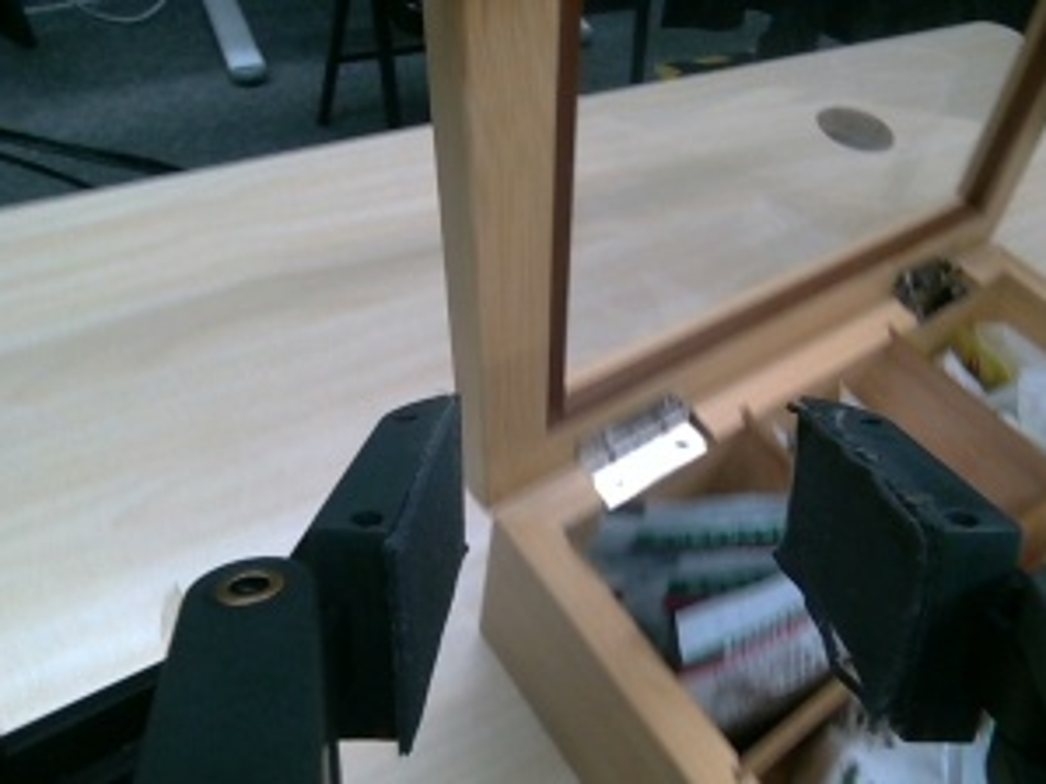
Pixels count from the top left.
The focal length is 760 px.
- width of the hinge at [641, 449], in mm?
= 18
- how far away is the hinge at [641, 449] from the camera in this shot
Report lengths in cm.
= 20.6
